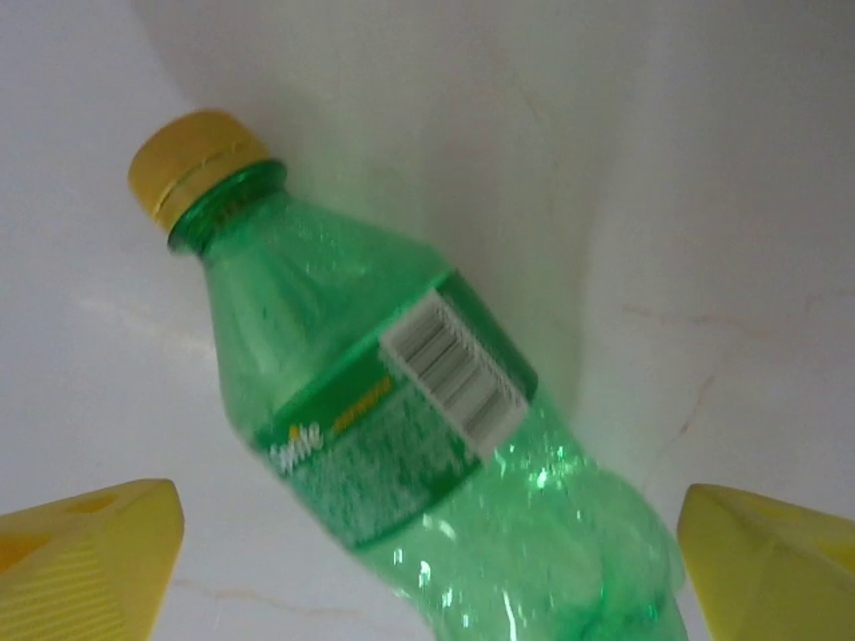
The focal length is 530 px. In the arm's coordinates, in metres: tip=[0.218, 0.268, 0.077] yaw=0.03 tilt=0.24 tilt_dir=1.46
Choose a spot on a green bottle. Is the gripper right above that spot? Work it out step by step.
Green bottle: at (376, 386)
Spot straight below the gripper: (431, 500)
Gap right in the picture ≈ -0.010 m
Gap up in the picture ≈ 0.021 m
Picture right, in the arm's axes = (cos(yaw), sin(yaw)) = (cos(0.03), sin(0.03)) = (1.000, 0.030)
Picture up, in the arm's axes = (-sin(yaw), cos(yaw)) = (-0.030, 1.000)
Move = gap right × picture right + gap up × picture up = -0.010 × (1.000, 0.030) + 0.021 × (-0.030, 1.000) = (-0.011, 0.021) m
New position = tip + move = (0.218, 0.268) + (-0.011, 0.021) = (0.207, 0.289) m
Length of the move = √((-0.011)² + 0.021²) = 0.024 m
Lined up (within 0.02 m)? 0.024 ≥ 0.02, so no
